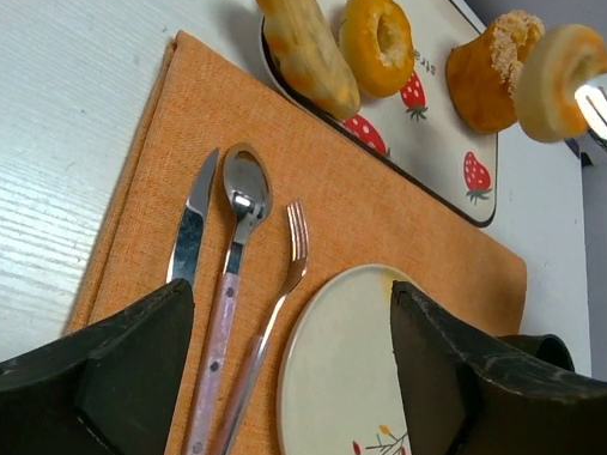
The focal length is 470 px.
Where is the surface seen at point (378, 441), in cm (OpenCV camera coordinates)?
(6.0, 16.8, 36.5)

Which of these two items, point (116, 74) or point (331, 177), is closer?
point (116, 74)

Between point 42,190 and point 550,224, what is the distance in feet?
2.28

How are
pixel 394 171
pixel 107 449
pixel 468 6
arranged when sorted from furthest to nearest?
pixel 468 6, pixel 394 171, pixel 107 449

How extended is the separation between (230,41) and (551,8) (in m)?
0.53

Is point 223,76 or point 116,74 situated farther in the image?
point 223,76

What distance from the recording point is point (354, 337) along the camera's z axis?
0.37 metres

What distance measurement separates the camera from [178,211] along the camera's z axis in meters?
0.29

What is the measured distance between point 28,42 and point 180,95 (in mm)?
85

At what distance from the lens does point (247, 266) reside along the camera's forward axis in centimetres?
31.7

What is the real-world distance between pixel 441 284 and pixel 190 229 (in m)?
0.27

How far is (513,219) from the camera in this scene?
62.7 cm

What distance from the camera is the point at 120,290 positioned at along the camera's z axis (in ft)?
0.82

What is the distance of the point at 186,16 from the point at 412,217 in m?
0.25

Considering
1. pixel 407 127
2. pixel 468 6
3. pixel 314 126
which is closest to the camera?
pixel 314 126

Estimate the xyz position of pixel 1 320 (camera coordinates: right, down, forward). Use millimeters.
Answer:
(-146, 45, 225)

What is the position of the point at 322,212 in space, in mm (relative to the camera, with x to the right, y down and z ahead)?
(15, -12, 373)

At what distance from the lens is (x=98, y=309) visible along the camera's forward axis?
0.24m

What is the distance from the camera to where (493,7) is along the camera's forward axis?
0.67 m

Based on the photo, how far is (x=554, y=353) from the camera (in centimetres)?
44.0

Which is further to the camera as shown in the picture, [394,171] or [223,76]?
[394,171]

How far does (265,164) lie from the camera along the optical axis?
1.135 feet

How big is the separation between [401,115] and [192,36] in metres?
0.24
